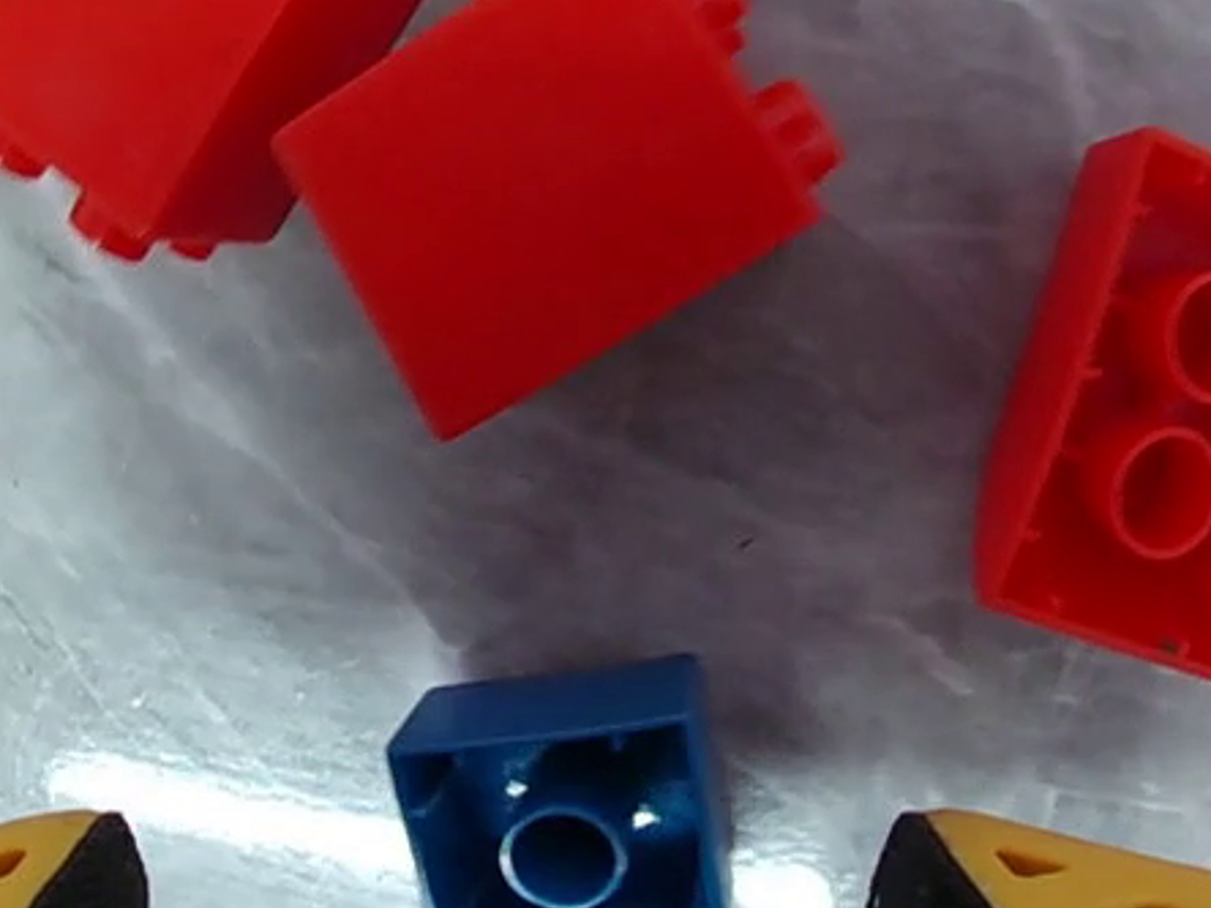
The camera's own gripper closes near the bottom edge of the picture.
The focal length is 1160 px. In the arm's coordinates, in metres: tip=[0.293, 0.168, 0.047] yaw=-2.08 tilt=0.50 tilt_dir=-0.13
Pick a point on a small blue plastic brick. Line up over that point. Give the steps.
Small blue plastic brick: pixel (560, 827)
Going straight down, the gripper lands at: (558, 787)
Gap right in the image ~ 0.000 m
Gap up in the image ~ -0.008 m
Image right, in the arm's axes = (cos(yaw), sin(yaw)) = (cos(-2.08), sin(-2.08)) = (-0.487, -0.873)
Image up, in the arm's axes = (-sin(yaw), cos(yaw)) = (0.873, -0.487)
Move = gap right * image right + gap up * image up = 0.000 * (-0.487, -0.873) + (-0.008) * (0.873, -0.487) = (-0.007, 0.004) m
Goal = tip + move = (0.293, 0.168) + (-0.007, 0.004) = (0.286, 0.172) m
Length of the move = sqrt((-0.007)**2 + 0.004**2) = 0.008 m
Lined up before moving (within 0.02 m)? 0.008 < 0.02, so yes
